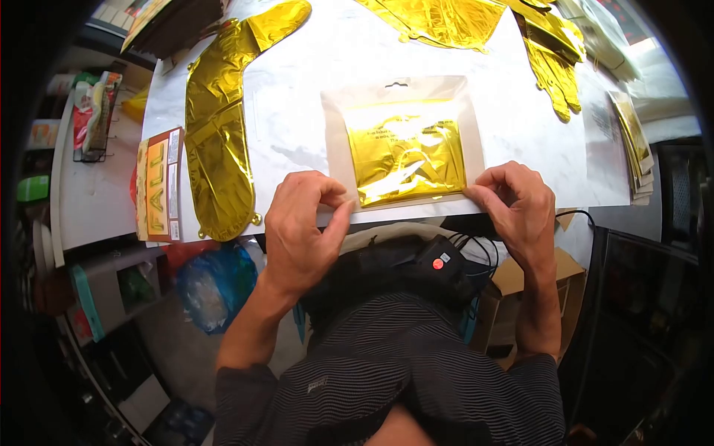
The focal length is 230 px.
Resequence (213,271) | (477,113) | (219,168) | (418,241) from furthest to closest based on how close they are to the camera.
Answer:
(213,271) → (418,241) → (219,168) → (477,113)

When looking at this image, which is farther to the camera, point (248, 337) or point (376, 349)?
point (376, 349)

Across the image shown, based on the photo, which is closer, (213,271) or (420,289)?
(420,289)

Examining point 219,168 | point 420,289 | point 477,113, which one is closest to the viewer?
point 477,113

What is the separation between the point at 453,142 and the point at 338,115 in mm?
142

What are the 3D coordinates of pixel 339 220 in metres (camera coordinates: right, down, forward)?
(-0.026, -0.017, 0.240)

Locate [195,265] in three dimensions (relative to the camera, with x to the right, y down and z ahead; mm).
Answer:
(-687, 115, 739)

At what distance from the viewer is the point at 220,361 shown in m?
0.269

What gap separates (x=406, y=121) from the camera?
0.788ft

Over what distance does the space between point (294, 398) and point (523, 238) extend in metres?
0.313

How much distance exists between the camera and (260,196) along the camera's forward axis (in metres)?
0.276

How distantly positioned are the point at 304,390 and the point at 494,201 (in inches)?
12.38

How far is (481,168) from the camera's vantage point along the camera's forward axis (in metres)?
0.252

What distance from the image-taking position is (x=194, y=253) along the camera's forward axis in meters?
0.715

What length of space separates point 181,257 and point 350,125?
87.0 centimetres

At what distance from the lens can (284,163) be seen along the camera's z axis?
10.52 inches

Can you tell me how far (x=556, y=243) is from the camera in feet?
2.376

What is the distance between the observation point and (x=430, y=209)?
0.267m

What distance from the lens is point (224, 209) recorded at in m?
0.278

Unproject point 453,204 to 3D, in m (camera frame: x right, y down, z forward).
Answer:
(0.108, -0.039, 0.262)

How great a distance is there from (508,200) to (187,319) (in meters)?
1.155

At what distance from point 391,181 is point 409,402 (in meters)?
0.239

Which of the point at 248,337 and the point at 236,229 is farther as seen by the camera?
the point at 236,229
